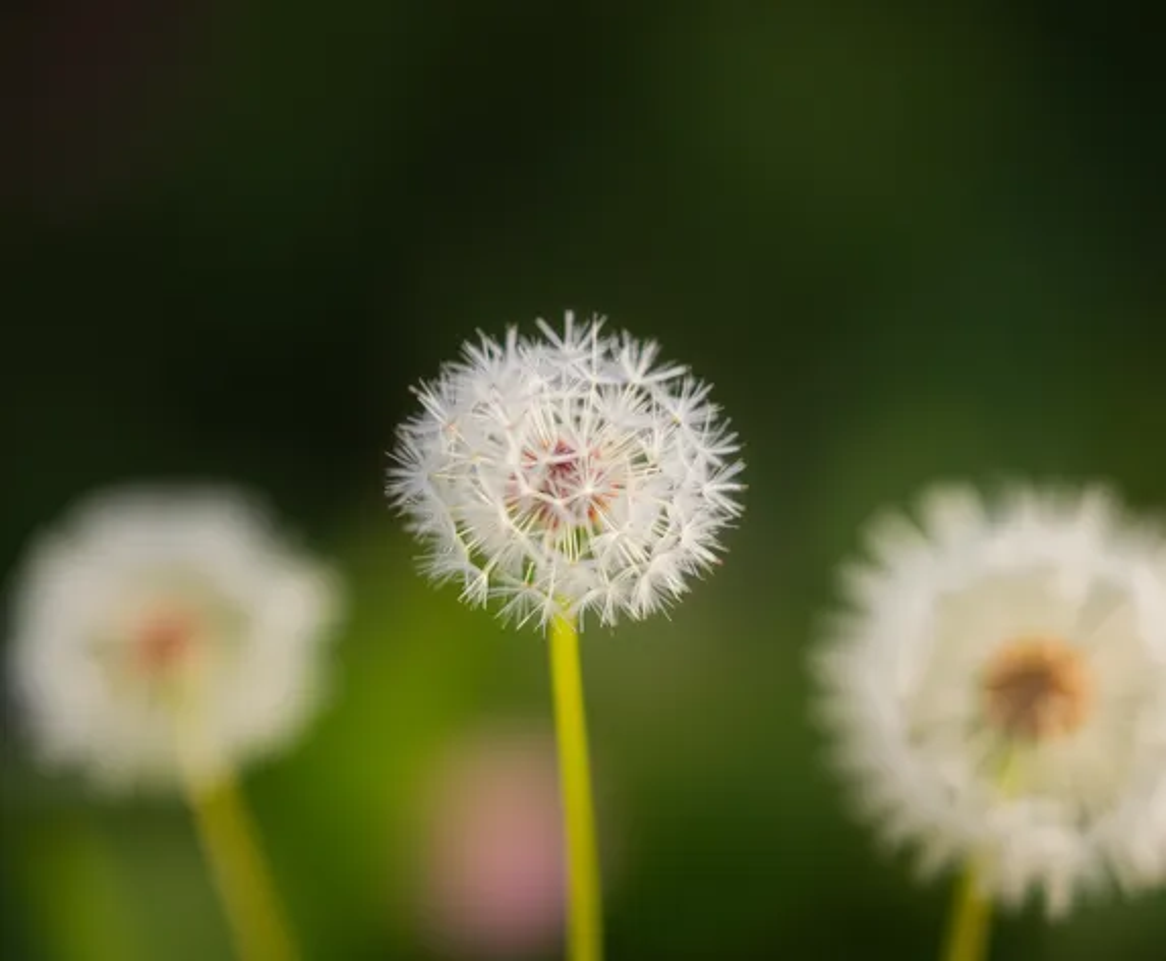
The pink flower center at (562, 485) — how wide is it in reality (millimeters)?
12 millimetres
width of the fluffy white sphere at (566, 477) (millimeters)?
38 millimetres
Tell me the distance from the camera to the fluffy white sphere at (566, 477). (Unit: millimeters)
271 millimetres
